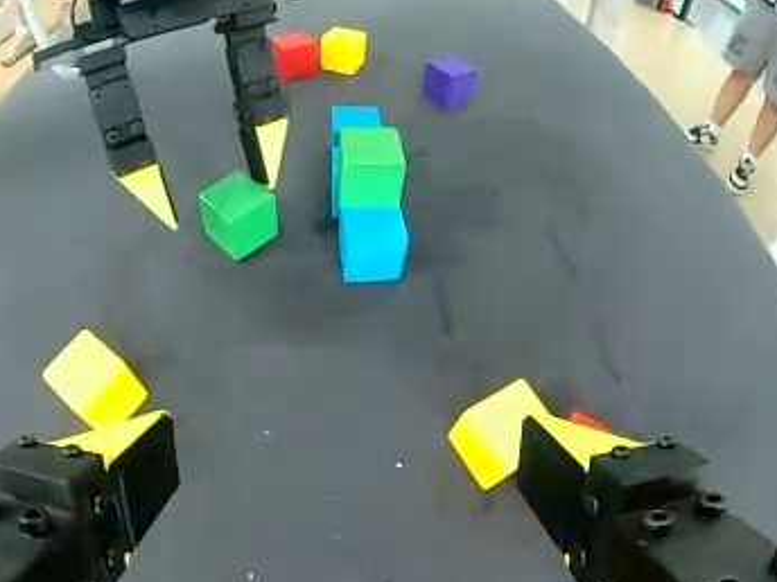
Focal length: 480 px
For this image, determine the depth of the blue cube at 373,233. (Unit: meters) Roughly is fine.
0.23

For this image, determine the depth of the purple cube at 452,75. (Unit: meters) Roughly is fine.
0.34

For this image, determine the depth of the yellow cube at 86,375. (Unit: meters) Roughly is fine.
0.17

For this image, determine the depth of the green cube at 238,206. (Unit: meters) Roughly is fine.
0.24

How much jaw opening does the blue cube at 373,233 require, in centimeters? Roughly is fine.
3

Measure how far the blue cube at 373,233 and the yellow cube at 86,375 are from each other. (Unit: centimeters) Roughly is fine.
14

